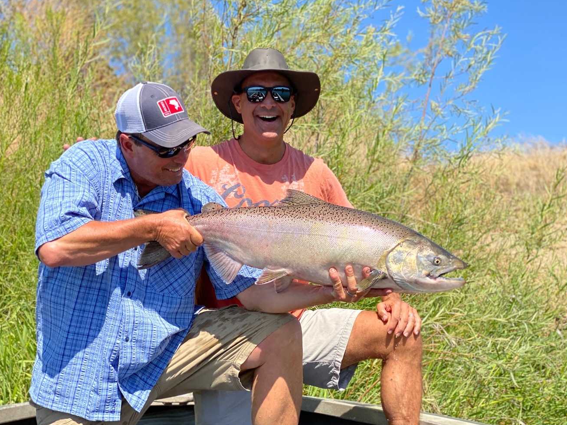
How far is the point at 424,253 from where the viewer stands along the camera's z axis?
2.87 m

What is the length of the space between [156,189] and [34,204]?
3.03 meters

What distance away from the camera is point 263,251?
2.97 m

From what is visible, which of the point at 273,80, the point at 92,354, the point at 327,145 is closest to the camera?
the point at 92,354

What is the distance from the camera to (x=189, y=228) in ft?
9.32

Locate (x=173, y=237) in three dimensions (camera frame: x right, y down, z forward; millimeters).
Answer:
(-494, 110, 2790)

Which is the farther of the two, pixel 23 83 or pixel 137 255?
pixel 23 83

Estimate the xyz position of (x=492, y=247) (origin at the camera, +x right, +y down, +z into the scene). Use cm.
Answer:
(291, 49, 864)

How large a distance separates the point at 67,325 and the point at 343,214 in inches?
53.3

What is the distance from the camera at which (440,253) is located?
9.47 ft

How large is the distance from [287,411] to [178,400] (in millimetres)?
1068

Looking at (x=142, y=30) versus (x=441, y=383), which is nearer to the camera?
(x=441, y=383)

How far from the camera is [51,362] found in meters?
2.75

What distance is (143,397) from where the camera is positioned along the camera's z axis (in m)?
2.87

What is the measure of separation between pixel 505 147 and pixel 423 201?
1.15 metres

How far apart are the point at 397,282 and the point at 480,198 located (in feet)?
15.0

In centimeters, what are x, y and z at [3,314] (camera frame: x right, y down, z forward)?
(-235, 86, 520)

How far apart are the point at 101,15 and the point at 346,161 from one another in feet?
18.9

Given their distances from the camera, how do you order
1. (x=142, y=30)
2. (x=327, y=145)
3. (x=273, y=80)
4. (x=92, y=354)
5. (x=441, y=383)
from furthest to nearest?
1. (x=142, y=30)
2. (x=327, y=145)
3. (x=441, y=383)
4. (x=273, y=80)
5. (x=92, y=354)

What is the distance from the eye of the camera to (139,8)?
625 inches

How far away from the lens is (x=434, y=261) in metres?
2.87

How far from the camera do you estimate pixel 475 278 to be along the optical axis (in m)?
6.13

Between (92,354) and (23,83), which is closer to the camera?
(92,354)
